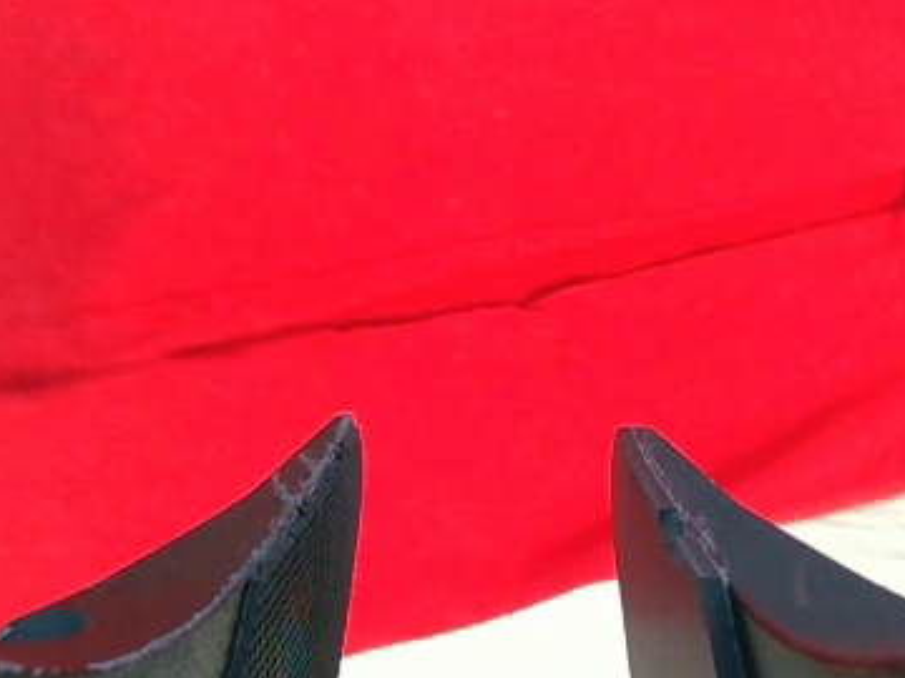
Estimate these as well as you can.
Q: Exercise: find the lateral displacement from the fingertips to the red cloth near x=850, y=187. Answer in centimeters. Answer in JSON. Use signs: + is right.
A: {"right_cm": 13.2}
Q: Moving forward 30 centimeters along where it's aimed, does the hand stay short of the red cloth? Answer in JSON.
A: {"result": false}
